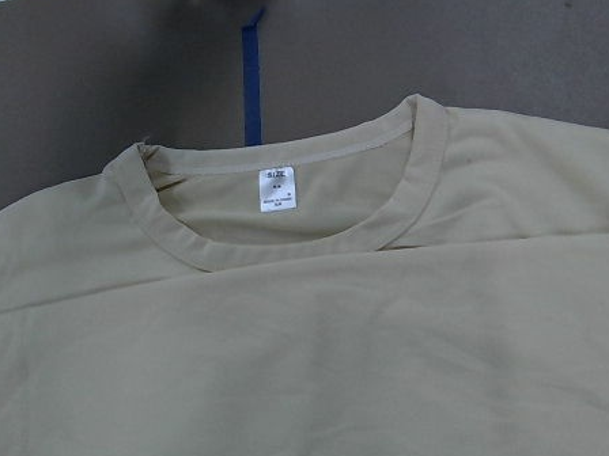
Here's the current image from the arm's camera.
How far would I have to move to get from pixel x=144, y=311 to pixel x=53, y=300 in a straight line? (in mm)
I'd say 59 mm.
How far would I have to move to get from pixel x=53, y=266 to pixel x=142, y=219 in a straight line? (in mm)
I'd say 62 mm.
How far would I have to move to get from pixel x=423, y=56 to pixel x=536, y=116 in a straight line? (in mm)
I'd say 72 mm.
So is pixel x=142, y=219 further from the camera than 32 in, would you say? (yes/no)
no
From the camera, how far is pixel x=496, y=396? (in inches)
About 12.3 in.
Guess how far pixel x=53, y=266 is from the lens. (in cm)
Maybe 37.4 cm.
